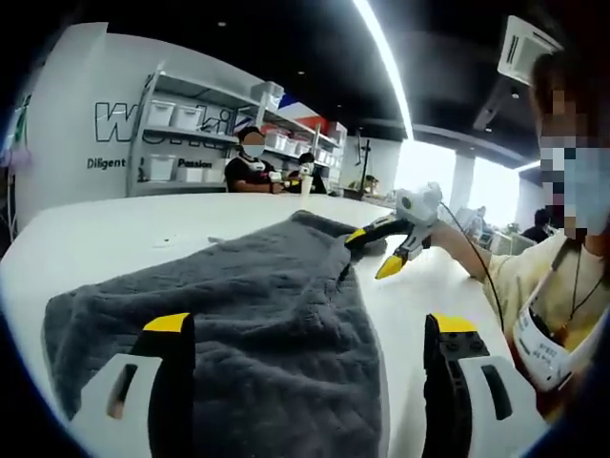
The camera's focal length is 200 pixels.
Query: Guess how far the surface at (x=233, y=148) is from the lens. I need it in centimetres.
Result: 278.3 cm.
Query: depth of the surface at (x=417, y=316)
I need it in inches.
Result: 8.7 in.
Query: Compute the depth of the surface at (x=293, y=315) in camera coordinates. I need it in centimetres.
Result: 17.6 cm.
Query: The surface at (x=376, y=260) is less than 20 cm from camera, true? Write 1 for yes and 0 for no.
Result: 0
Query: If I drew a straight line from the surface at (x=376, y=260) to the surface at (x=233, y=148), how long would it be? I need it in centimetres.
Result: 299.7 cm.
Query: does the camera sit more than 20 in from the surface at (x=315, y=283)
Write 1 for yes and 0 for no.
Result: 0
